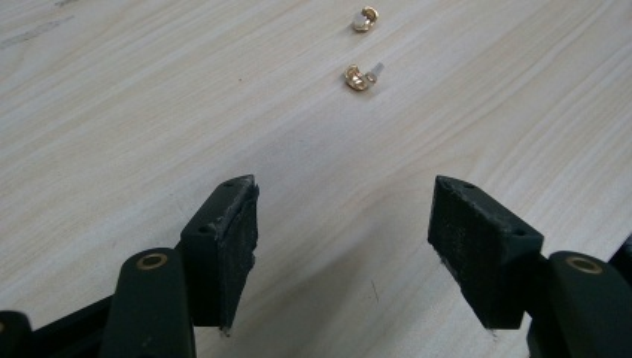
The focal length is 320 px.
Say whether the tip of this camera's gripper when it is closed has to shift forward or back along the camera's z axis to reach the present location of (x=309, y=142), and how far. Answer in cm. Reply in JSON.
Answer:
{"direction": "forward", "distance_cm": 3.6}

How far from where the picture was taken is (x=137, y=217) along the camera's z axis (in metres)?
0.134

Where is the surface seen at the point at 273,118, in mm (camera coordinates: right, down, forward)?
(-20, -28, 152)

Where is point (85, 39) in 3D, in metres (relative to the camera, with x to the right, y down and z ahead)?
(-0.116, -0.070, 0.161)

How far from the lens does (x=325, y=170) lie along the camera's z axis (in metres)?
0.145

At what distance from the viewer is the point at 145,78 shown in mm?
155

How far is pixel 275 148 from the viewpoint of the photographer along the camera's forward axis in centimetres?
14.7

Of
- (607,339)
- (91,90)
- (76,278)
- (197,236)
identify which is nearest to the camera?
(607,339)

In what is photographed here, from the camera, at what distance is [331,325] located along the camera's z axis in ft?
0.406

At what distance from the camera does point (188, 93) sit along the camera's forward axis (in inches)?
6.04

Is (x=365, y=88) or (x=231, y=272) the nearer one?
(x=231, y=272)

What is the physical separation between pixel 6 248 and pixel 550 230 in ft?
0.740

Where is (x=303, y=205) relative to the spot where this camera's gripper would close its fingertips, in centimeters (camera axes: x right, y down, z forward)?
(-1.5, 0.4, 2.6)

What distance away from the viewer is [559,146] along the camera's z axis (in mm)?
155

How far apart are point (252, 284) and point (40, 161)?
0.107 m

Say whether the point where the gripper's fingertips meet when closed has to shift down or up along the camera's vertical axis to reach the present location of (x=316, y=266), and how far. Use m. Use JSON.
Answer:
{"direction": "down", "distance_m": 0.028}

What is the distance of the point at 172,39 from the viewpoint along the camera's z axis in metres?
0.164

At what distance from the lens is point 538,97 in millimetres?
164

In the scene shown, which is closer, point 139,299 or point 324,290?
point 139,299

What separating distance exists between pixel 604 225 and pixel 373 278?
108 millimetres

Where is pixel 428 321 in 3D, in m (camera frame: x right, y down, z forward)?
(0.044, 0.056, 0.126)

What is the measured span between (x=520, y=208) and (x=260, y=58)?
141mm

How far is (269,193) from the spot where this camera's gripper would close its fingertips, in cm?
4.0

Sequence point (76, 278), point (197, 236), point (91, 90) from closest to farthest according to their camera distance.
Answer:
point (197, 236), point (76, 278), point (91, 90)

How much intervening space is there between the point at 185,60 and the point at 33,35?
0.078m

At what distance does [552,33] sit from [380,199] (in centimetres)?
14.4
